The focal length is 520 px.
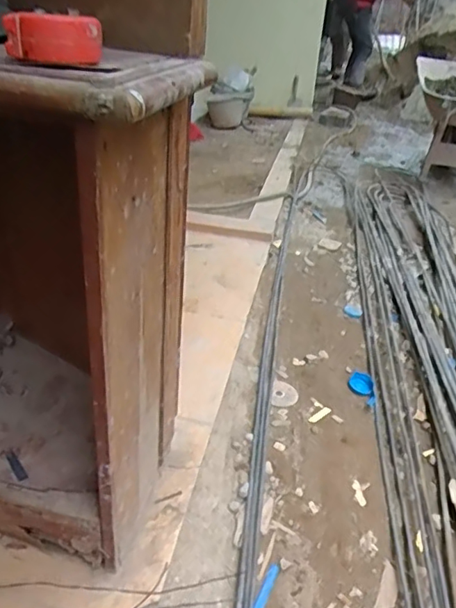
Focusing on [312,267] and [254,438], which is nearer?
[254,438]

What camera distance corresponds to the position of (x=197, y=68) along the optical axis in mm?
530

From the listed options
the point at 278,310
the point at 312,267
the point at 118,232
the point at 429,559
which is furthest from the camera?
the point at 312,267

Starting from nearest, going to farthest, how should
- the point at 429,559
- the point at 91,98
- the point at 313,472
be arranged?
1. the point at 91,98
2. the point at 429,559
3. the point at 313,472

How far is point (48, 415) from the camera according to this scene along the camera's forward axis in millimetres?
836

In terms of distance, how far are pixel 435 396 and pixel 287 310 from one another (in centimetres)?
43.8

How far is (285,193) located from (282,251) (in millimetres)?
545

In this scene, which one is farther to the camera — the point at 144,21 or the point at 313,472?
the point at 313,472

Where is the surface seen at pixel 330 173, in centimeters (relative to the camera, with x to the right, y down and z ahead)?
(52.2, -66.6, 265.6)

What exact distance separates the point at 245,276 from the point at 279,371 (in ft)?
1.412

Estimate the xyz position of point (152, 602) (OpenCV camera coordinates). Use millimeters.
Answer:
(-101, 402, 691)

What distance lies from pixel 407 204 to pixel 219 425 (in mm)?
1701

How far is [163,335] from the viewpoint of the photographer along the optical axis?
29.29 inches

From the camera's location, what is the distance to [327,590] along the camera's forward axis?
78.2 cm

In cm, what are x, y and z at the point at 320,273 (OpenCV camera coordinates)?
(29.8, -9.8, 167.1)

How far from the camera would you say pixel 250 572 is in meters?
0.798

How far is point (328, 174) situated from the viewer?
2653 mm

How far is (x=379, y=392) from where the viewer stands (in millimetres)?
1184

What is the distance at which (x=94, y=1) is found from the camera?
1.884 feet

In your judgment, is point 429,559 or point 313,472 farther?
point 313,472

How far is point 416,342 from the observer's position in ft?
4.513

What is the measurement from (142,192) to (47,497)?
446 millimetres

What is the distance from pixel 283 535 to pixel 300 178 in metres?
1.884
